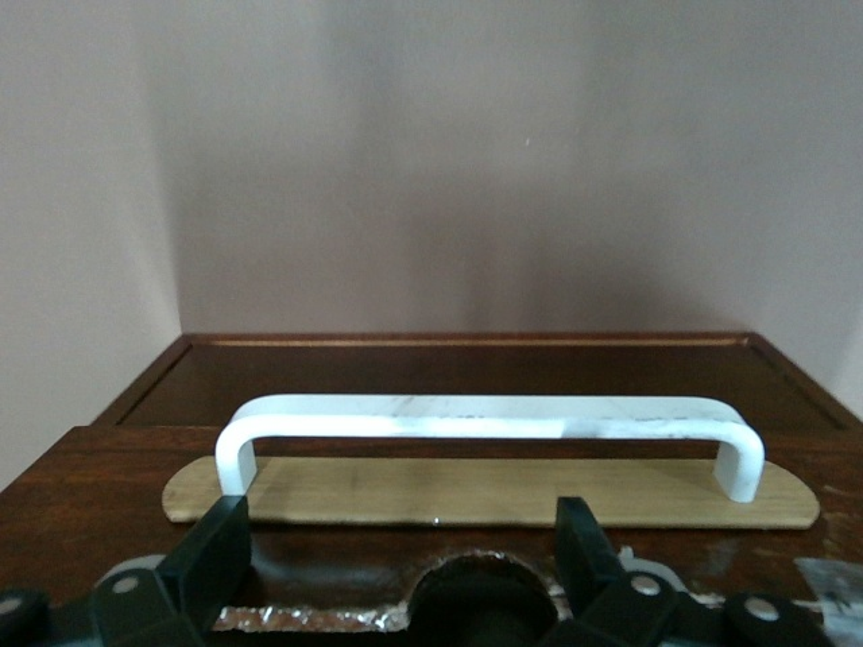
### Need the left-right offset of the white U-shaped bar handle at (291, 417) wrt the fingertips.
0.032 metres to the left

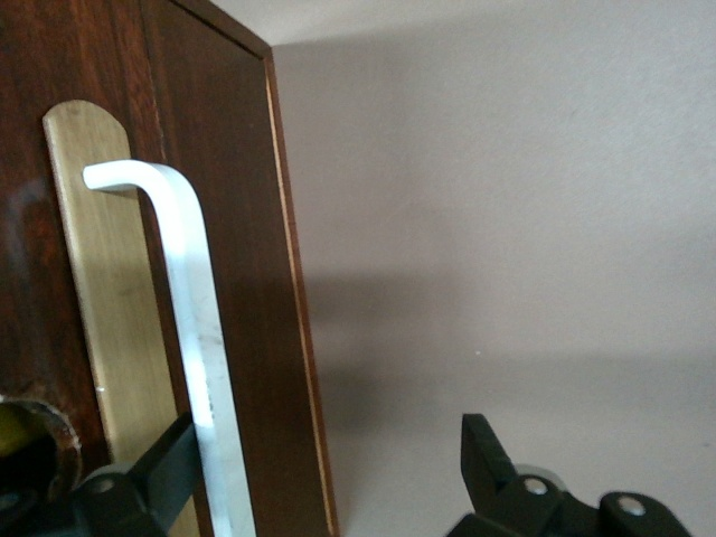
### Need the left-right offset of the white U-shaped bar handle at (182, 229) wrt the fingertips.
0.042 metres to the left

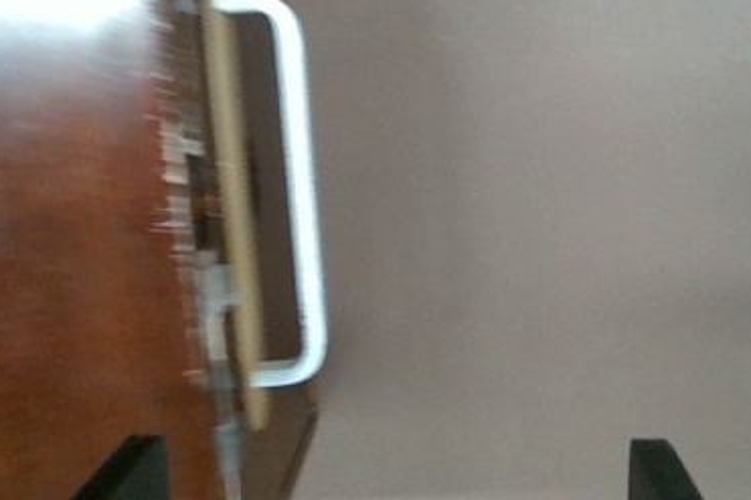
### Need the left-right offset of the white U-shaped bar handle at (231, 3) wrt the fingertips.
0.077 metres to the left

